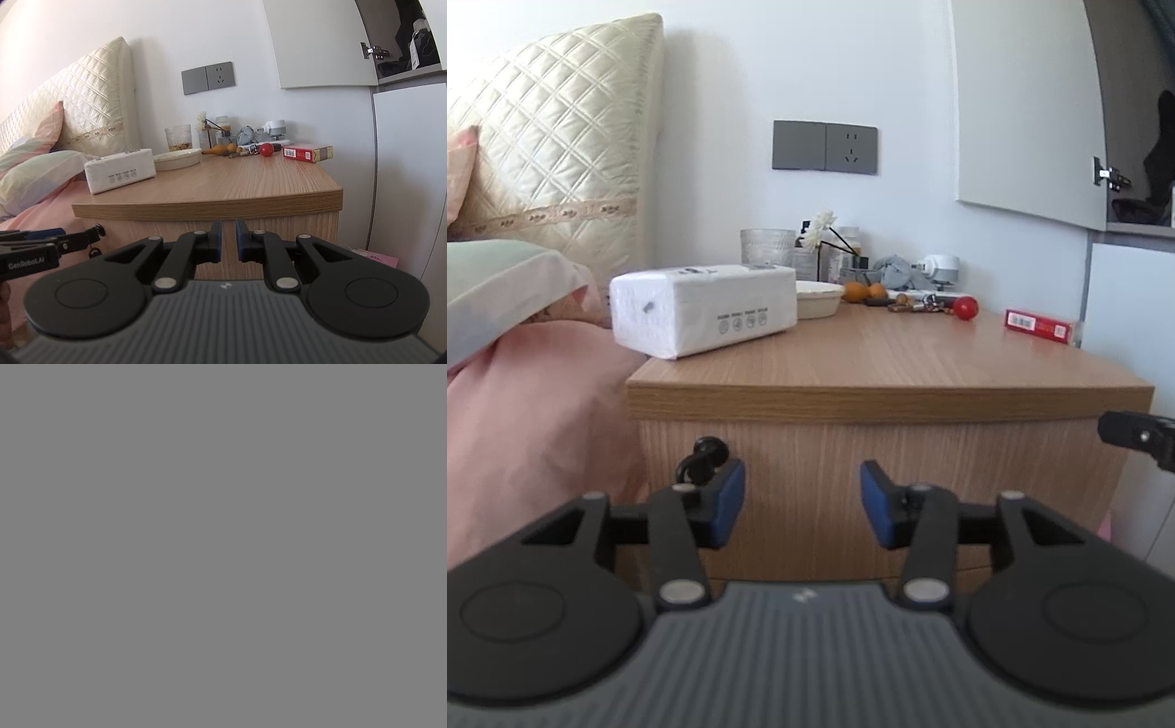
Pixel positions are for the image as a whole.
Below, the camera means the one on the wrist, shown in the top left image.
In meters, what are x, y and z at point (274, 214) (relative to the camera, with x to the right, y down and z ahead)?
(0.050, 0.043, 0.210)

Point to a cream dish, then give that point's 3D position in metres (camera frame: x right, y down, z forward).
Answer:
(178, 158), at (-0.101, -0.032, 0.431)

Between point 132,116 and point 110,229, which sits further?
point 132,116

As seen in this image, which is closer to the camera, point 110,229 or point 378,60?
point 110,229

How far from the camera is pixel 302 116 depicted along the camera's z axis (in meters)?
0.604

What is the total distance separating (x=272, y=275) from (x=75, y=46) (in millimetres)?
1120

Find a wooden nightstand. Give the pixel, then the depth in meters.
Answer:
[223, 182], 0.280 meters

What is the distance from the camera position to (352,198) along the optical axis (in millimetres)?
636

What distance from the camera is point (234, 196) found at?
22.0cm

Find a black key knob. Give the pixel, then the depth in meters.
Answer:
(99, 229), 0.273 meters

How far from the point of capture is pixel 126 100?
1.984 feet

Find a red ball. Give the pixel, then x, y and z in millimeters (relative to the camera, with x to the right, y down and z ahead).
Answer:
(266,148), at (83, -50, 424)

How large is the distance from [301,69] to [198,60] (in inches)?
13.01

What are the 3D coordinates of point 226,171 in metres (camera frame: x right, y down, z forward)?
(0.000, -0.003, 0.340)

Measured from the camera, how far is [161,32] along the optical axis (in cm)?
59.7

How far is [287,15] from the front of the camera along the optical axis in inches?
19.78

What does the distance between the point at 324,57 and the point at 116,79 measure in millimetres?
669

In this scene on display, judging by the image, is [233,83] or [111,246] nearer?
[111,246]

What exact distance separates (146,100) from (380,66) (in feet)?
2.644

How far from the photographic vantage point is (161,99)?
66.0 cm

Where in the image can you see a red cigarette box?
[307, 153]

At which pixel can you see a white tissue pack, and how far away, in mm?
(120, 170), 337 mm

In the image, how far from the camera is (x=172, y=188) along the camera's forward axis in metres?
0.288
